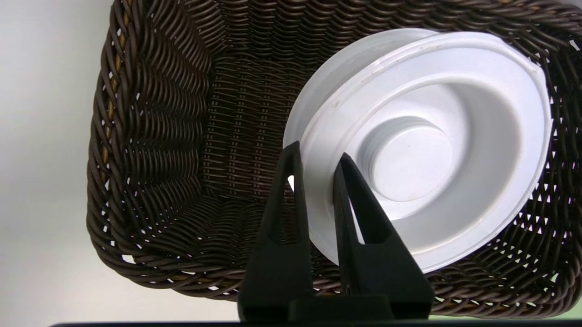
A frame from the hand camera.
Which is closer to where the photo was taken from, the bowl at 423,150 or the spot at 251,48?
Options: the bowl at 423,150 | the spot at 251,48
the bowl at 423,150
